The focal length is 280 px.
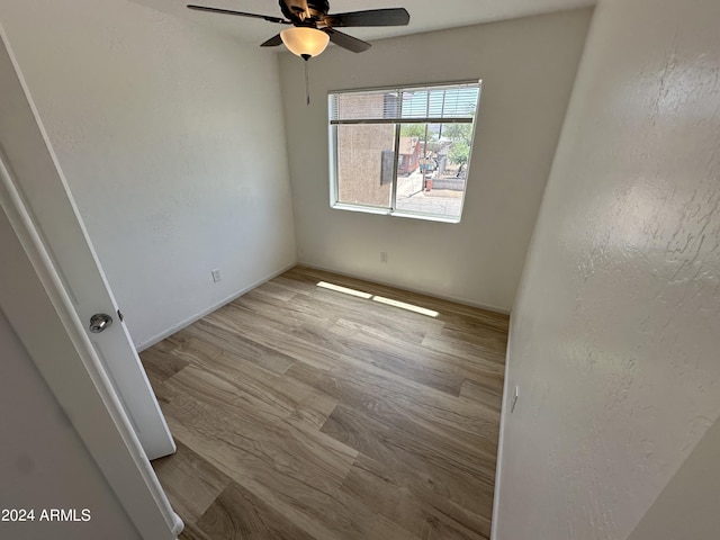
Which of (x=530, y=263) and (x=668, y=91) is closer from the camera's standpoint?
(x=668, y=91)

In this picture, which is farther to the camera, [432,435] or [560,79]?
[560,79]

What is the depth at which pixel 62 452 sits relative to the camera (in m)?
0.65

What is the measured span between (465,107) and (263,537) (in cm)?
310

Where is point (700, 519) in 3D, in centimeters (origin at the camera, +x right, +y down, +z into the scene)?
(33, 24, 27)

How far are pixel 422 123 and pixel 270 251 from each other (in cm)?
217

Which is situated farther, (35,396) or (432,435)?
(432,435)

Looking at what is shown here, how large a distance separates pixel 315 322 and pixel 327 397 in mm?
886

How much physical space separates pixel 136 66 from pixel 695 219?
2.82 meters

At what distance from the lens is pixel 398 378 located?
6.79 ft

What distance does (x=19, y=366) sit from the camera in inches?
21.8

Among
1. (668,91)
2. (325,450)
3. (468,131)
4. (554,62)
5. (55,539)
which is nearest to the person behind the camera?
(668,91)

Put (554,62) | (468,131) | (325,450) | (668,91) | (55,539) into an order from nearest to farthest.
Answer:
(668,91)
(55,539)
(325,450)
(554,62)
(468,131)

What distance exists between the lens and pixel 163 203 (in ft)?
7.39

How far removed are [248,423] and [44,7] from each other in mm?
2582

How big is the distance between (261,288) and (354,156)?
1.82 m

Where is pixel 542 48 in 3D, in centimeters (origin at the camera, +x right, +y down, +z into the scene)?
(131, -158, 201)

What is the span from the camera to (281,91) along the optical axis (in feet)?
9.87

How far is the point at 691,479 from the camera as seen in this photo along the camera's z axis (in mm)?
284

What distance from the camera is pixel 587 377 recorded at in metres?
0.62

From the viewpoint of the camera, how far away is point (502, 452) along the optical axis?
4.86 feet

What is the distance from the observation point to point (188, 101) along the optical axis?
7.39 ft

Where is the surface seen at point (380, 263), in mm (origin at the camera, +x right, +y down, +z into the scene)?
(243, -72, 3277)
